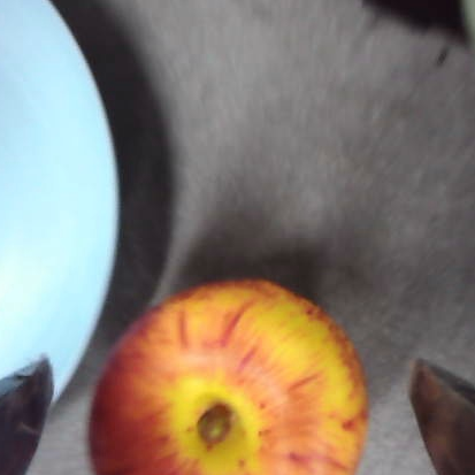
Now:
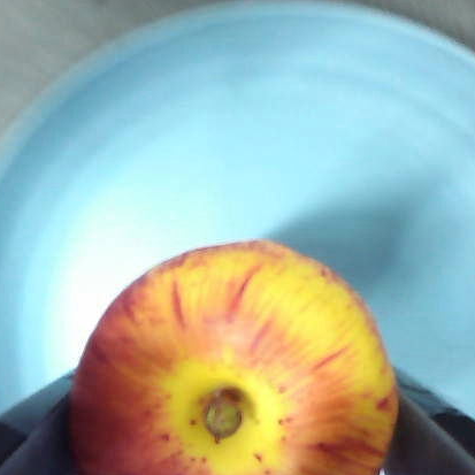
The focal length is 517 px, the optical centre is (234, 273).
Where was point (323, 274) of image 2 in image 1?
moved
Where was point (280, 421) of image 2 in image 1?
moved
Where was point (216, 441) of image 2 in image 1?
moved
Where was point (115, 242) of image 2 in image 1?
out of view
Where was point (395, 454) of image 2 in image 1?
on the gripper
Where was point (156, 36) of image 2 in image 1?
out of view
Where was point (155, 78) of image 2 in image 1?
out of view
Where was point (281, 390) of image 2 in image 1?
moved
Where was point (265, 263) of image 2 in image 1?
moved
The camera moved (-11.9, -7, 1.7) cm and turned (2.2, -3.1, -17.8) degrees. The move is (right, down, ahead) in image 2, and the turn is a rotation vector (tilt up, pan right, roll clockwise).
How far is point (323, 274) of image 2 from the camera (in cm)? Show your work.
In image 1: it moved, so can't triangulate
Depth by eye ≈ 10.4 cm
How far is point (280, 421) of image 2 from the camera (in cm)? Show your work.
In image 1: it moved, so can't triangulate
Depth by eye ≈ 9.6 cm
